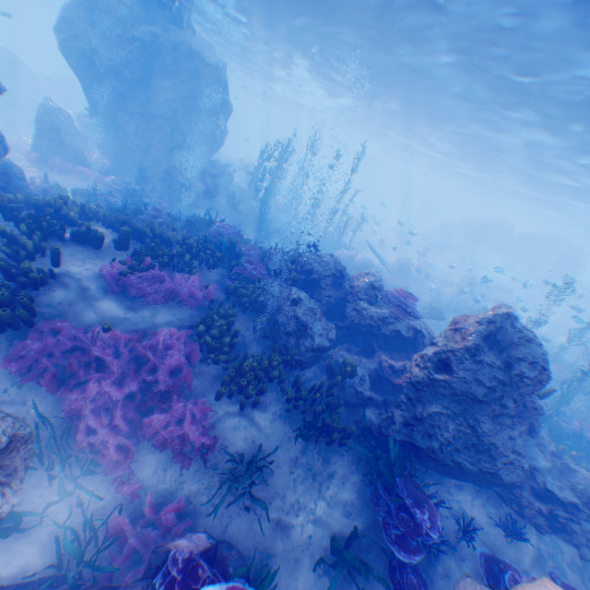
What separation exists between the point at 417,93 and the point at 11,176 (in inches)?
900

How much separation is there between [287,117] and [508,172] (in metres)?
46.6

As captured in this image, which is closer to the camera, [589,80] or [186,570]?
[186,570]

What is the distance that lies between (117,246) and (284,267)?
5.06 meters

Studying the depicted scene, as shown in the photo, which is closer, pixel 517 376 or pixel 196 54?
pixel 517 376

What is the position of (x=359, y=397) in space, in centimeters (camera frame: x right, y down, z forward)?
(178, 281, 807)

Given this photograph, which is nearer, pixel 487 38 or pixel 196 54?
pixel 487 38

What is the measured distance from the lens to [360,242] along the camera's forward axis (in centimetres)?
3819

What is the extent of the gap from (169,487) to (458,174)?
49.7 metres

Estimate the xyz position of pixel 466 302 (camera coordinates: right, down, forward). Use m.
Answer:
(15.56, 0.71, 26.70)

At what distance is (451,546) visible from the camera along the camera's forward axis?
5906mm

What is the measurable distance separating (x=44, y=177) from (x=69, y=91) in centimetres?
3356

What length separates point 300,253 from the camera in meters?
10.6

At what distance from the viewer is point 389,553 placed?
5.55m

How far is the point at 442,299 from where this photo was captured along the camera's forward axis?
81.2 ft

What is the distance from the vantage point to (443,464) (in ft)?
23.6

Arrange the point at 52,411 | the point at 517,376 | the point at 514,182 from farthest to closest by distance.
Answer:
1. the point at 514,182
2. the point at 517,376
3. the point at 52,411

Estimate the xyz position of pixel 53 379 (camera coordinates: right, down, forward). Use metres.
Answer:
(-4.57, 1.59, 5.57)

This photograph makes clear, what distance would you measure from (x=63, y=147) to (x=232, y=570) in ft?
76.6

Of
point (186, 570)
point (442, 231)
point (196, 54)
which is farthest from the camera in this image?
point (442, 231)

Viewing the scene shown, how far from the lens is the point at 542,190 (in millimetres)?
31047

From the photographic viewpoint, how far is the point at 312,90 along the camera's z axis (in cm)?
3136

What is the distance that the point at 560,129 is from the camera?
16516 mm
